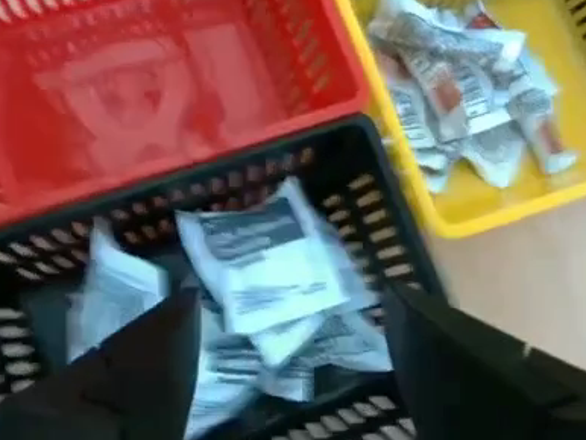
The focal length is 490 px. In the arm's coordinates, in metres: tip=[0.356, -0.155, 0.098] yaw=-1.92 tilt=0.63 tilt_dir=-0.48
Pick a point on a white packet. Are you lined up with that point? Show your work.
White packet: at (257, 249)
Going straight down, the gripper lands at: (255, 322)
Offset right in the image ≈ 0.001 m
Offset up in the image ≈ 0.026 m
Image right, in the arm's axes = (cos(yaw), sin(yaw)) = (cos(-1.92), sin(-1.92)) = (-0.342, -0.940)
Image up, in the arm's axes = (-sin(yaw), cos(yaw)) = (0.940, -0.342)
Move = offset right · image right + offset up · image up = 0.001 · (-0.342, -0.940) + 0.026 · (0.940, -0.342) = (0.024, -0.010) m
New position = tip + move = (0.356, -0.155) + (0.024, -0.010) = (0.380, -0.165) m
Length of the move = √(0.024² + (-0.010)²) = 0.026 m
Lined up (within 0.02 m)? 0.026 ≥ 0.02, so no
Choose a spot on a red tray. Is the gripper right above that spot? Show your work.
Red tray: at (87, 64)
Going straight down, the gripper lands at: (255, 322)
Offset right in the image ≈ -0.072 m
Offset up in the image ≈ 0.112 m
Image right, in the arm's axes = (cos(yaw), sin(yaw)) = (cos(-1.92), sin(-1.92)) = (-0.342, -0.940)
Image up, in the arm's axes = (-sin(yaw), cos(yaw)) = (0.940, -0.342)
Move = offset right · image right + offset up · image up = -0.072 · (-0.342, -0.940) + 0.112 · (0.940, -0.342) = (0.130, 0.029) m
New position = tip + move = (0.356, -0.155) + (0.130, 0.029) = (0.486, -0.126) m
Length of the move = √(0.130² + 0.029²) = 0.133 m
Lined up (within 0.02 m)? 0.133 ≥ 0.02, so no
